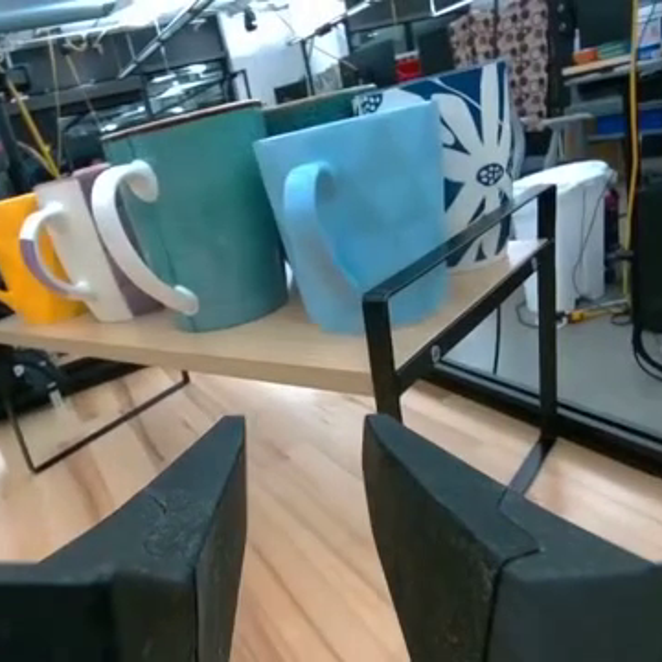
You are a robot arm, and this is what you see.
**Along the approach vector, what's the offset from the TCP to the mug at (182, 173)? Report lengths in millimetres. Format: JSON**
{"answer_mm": 229}

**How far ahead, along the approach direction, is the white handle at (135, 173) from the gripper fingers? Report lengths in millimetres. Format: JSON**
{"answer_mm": 223}

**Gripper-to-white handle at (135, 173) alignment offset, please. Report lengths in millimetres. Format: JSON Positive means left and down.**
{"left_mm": 73, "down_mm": -25}

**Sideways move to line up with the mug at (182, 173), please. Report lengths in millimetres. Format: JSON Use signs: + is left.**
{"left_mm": 49}

